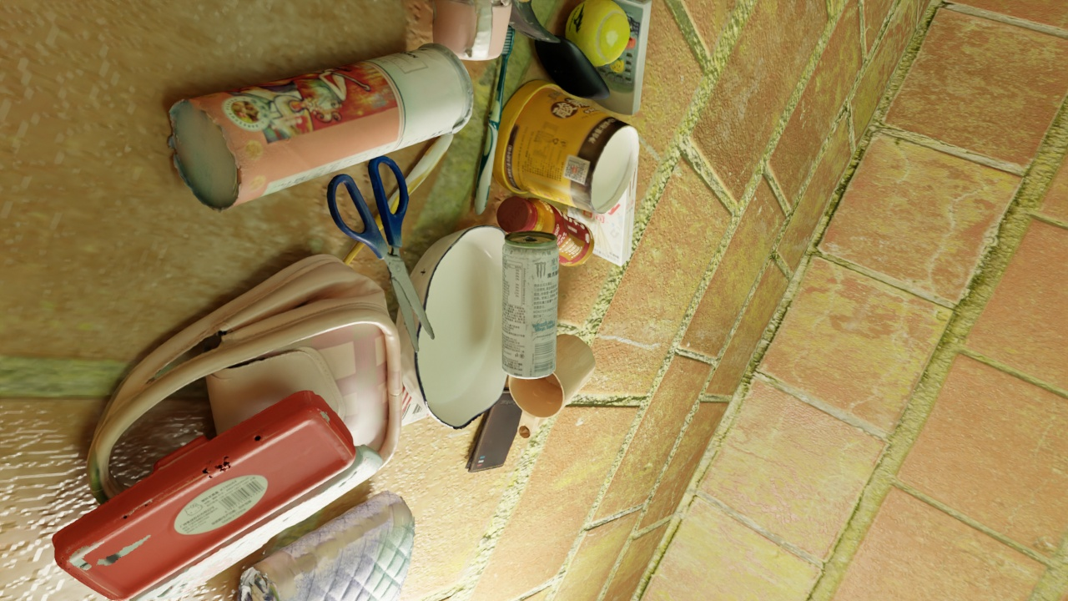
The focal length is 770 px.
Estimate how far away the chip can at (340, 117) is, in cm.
53.2
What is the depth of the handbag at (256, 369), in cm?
58.9
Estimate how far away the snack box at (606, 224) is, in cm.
93.0
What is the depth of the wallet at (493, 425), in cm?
105.7
